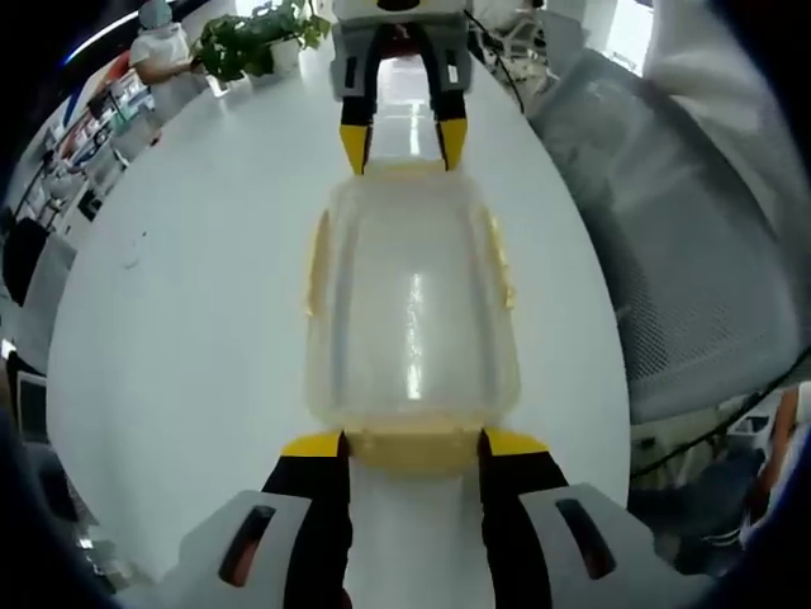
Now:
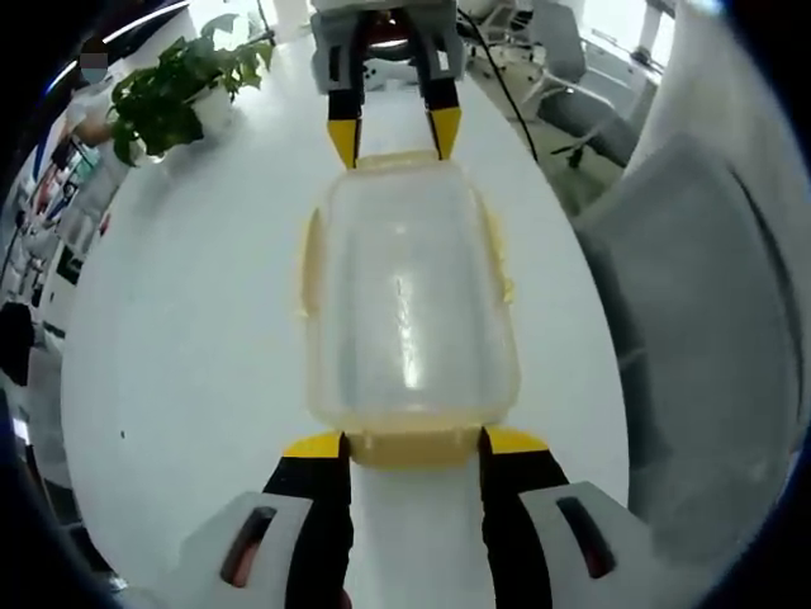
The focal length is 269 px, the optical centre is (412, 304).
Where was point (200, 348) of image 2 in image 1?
[260, 152]
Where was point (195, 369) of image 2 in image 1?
[251, 162]
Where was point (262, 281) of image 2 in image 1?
[319, 121]
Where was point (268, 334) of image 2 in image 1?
[318, 137]
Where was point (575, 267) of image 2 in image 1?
[523, 129]
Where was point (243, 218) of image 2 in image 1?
[308, 104]
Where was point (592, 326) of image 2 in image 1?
[533, 150]
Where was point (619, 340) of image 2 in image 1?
[563, 174]
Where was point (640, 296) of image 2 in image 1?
[573, 145]
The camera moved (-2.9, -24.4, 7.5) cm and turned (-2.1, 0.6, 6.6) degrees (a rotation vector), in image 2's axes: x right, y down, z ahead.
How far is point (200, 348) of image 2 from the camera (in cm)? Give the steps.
In image 1: (260, 152)
Lens distortion: too large to triangulate
Depth ≈ 20.7 cm
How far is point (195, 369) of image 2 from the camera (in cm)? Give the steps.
In image 1: (251, 162)
Lens distortion: too large to triangulate
Depth ≈ 19.9 cm
